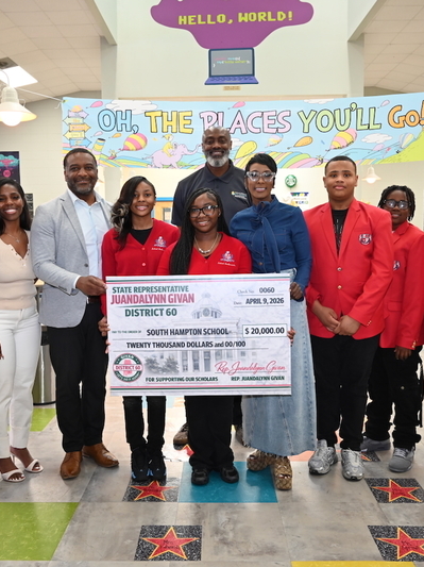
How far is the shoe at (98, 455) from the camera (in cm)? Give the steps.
Edges: (84, 446), (117, 467)
Actual size across the line of sight ≈ 21.5 cm
Size in the image = √((117 − 84)² + (467 − 446)²) = 39 px
Focal length ≈ 570 px
Distance from the camera = focal length × actual size ÷ size in the image = 570 × 21.5 ÷ 39 = 314.2 cm
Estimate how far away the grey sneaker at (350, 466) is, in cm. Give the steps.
Edges: (352, 450), (352, 481)
Actual size across the line of sight ≈ 17.2 cm
Size in the image = 481 − 450 = 31 px
Distance from the camera = focal length × actual size ÷ size in the image = 570 × 17.2 ÷ 31 = 316.3 cm
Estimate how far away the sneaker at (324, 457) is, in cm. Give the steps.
Edges: (322, 440), (322, 475)
Actual size across the line of sight ≈ 19.0 cm
Size in the image = 475 − 440 = 35 px
Distance from the camera = focal length × actual size ÷ size in the image = 570 × 19.0 ÷ 35 = 309.4 cm
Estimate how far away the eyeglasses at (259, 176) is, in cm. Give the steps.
Edges: (245, 175), (275, 176)
Actual size across the line of sight ≈ 14.9 cm
Size in the image = √((275 − 245)² + (176 − 175)²) = 30 px
Distance from the camera = focal length × actual size ÷ size in the image = 570 × 14.9 ÷ 30 = 283.1 cm
